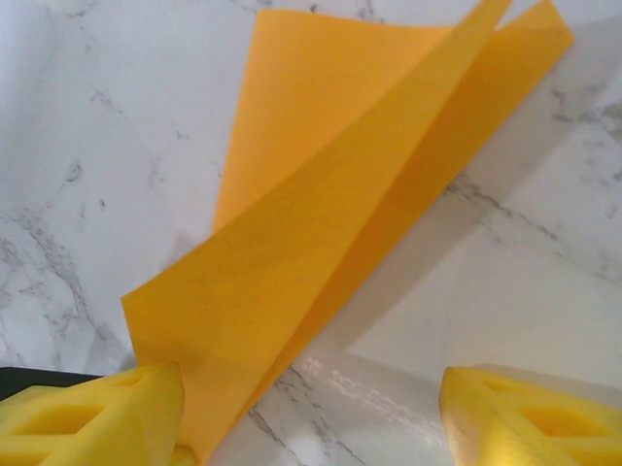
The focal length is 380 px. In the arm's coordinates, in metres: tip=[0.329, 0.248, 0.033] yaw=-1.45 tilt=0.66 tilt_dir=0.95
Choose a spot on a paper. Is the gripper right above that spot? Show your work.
Paper: pixel (431, 91)
Where the gripper would land: (348, 359)
Gap right in the image ≈ 0.030 m
Gap up in the image ≈ 0.064 m
Image right, in the arm's axes = (cos(yaw), sin(yaw)) = (cos(-1.45), sin(-1.45)) = (0.121, -0.993)
Image up, in the arm's axes = (-sin(yaw), cos(yaw)) = (0.993, 0.121)
Move = gap right × image right + gap up × image up = 0.030 × (0.121, -0.993) + 0.064 × (0.993, 0.121) = (0.067, -0.022) m
Goal = tip + move = (0.329, 0.248) + (0.067, -0.022) = (0.396, 0.226) m
Length of the move = √(0.067² + (-0.022)²) = 0.071 m
Lined up (within 0.02 m)? 0.071 ≥ 0.02, so no
